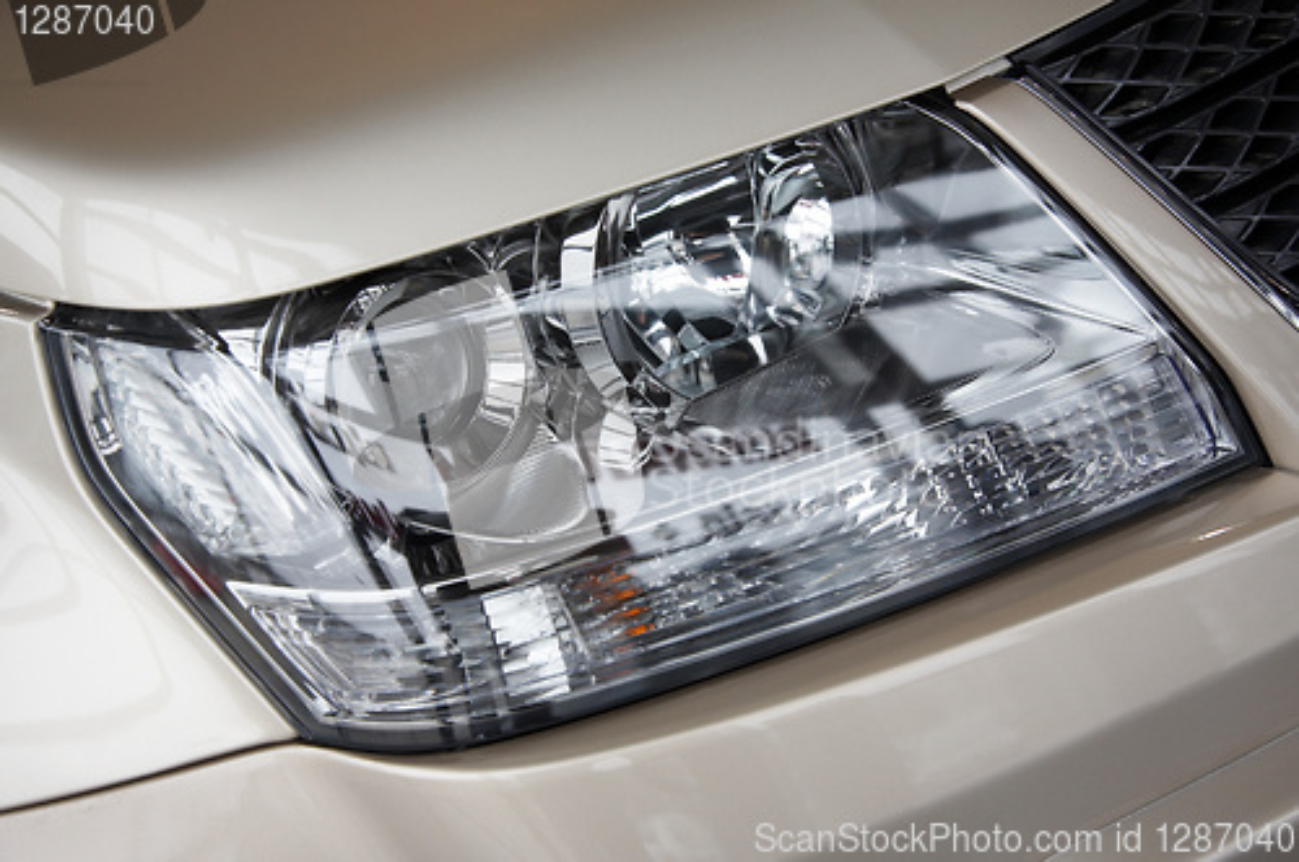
Question: What's the depth of the headlight lens in this frame? Tell me briefly.
Answer: I'd estimate 34.8 inches.

Question: The spot at (484, 84) is how far from the camera? Tell me briefly.
Answer: Around 33.3 inches.

Question: Find the depth of the spot at (775, 40). Tell me briefly.
Answer: Approximately 33.8 inches.

Question: Distance, the headlight lens at pixel (640, 427) to the spot at (484, 84)? Tell me briefly.
Answer: Looks like 6.2 inches.

Question: What's the distance from my viewpoint to the spot at (905, 159)? Tell me briefly.
Answer: Depth: 34.8 inches.

Question: what's the real distance the spot at (905, 159) to the spot at (432, 105)
Tell me briefly.
Answer: roughly 8.0 inches

Question: How far into the scene is the spot at (432, 105), counting from the camera? Tell me briefly.
Answer: The camera is 33.2 inches from the spot at (432, 105).

